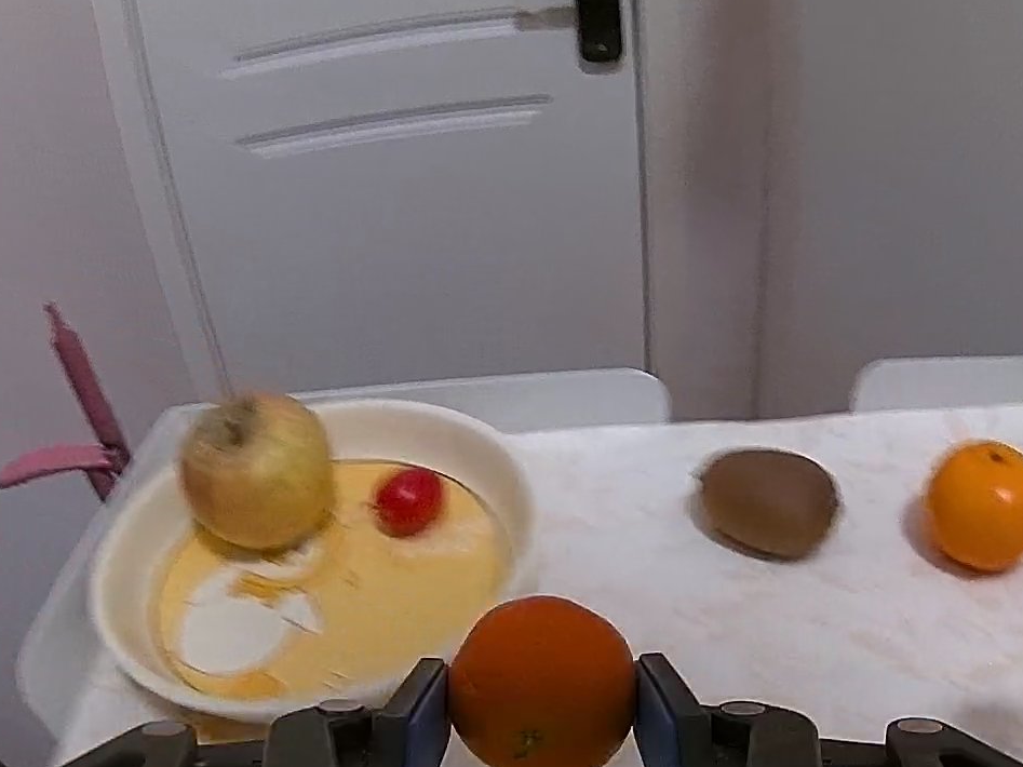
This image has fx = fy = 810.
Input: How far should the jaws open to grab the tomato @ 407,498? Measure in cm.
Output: 3.2 cm.
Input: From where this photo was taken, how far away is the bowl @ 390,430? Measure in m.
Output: 0.404 m.
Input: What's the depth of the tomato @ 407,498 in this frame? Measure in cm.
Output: 35.5 cm.
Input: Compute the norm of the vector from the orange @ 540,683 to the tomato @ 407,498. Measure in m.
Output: 0.232 m.
